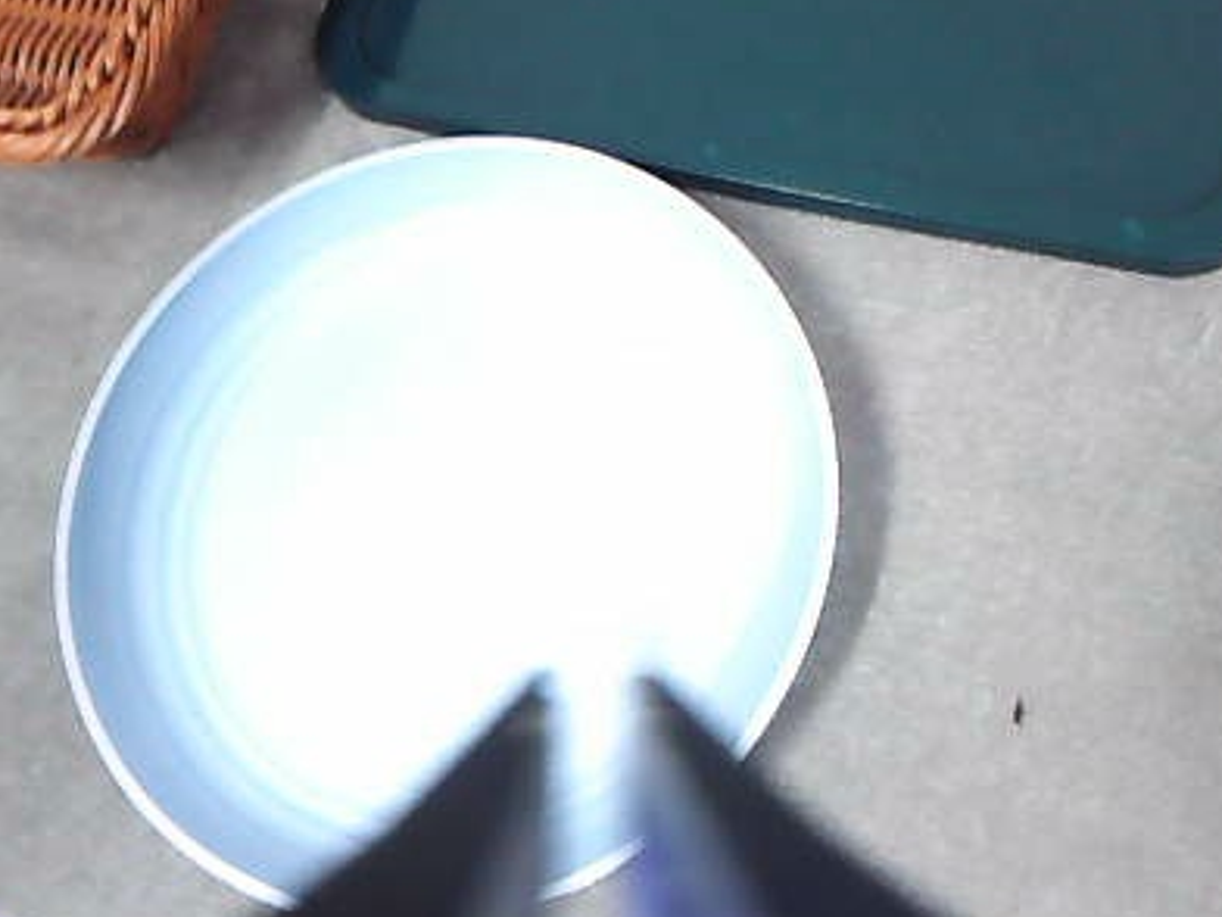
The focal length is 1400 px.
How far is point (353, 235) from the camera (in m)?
0.400
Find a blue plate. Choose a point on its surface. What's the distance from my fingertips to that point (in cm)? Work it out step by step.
Where the fingertips would meet: pixel (606, 769), depth ≈ 12.3 cm
Blue plate: pixel (450, 500), depth ≈ 36.8 cm
Ahead = object depth - fingertip depth = 36.8 - 12.3 = 24.5 cm
Right of the fingertips ≈ -3.9 cm
Down from the fingertips ≈ -1.2 cm
Distance = √(ahead² + right² + down²) = √(24.5² + (-3.9)² + (-1.2)²) = 24.8 cm
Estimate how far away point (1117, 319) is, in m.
0.345
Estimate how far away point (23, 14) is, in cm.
43.8
